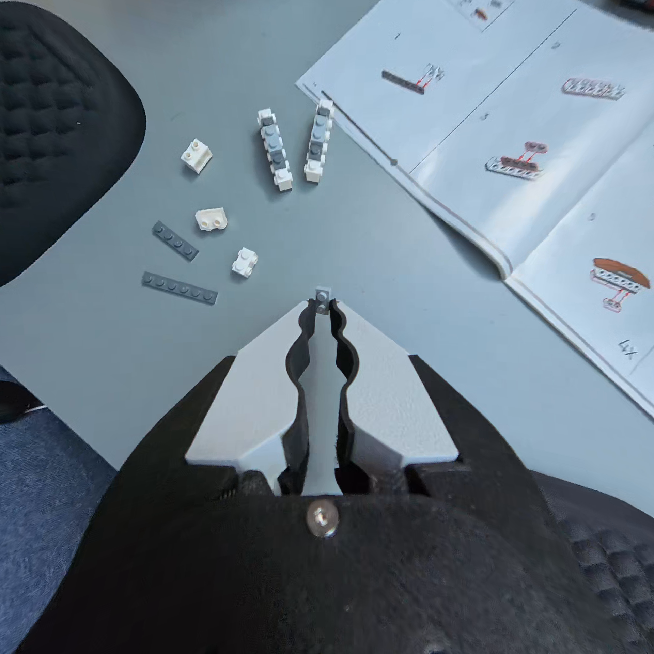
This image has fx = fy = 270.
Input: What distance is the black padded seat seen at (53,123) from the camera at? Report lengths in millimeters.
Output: 165 millimeters.
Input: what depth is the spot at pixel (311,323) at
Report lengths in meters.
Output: 0.125 meters or so.
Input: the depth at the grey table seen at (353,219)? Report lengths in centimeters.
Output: Maybe 18.4 centimeters.
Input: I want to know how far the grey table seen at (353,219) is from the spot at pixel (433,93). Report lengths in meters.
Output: About 0.103 meters apart.
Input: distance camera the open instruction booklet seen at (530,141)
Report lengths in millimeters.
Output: The depth is 179 millimeters.
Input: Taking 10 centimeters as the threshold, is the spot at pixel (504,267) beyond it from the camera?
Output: Yep.
